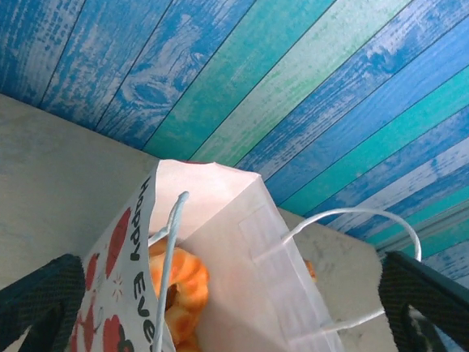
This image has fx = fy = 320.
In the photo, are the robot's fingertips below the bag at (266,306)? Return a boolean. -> False.
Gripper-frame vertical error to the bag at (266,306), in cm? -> The up/down move of the end effector in its own frame that lines it up with the bag at (266,306) is 18.5 centimeters down.
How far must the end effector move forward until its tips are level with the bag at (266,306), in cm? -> The forward offset of the bag at (266,306) from the gripper's fingertips along the gripper's pointing direction is 13.1 centimeters.
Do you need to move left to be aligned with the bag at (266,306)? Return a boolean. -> False
